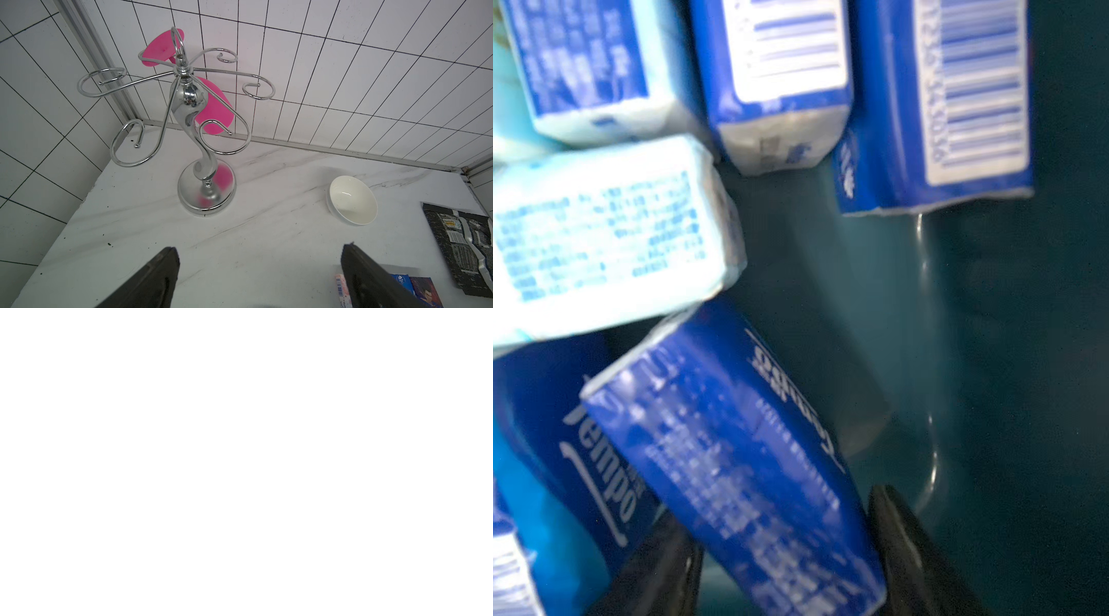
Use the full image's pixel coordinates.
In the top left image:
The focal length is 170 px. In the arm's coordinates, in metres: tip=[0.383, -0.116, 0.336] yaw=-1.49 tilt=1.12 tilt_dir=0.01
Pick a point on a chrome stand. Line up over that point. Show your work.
Chrome stand: pixel (205, 171)
Going straight down, the gripper lands at: (230, 282)
Offset right in the image ≈ -0.073 m
Offset up in the image ≈ 0.181 m
Image right, in the arm's axes = (cos(yaw), sin(yaw)) = (cos(-1.49), sin(-1.49)) = (0.081, -0.997)
Image up, in the arm's axes = (-sin(yaw), cos(yaw)) = (0.997, 0.081)
Move = offset right × image right + offset up × image up = -0.073 × (0.081, -0.997) + 0.181 × (0.997, 0.081) = (0.175, 0.087) m
Target = tip + move = (0.383, -0.116) + (0.175, 0.087) = (0.558, -0.029) m
Length of the move = √(0.175² + 0.087²) = 0.195 m
Already lined up (within 0.02 m)? 0.195 ≥ 0.02, so no
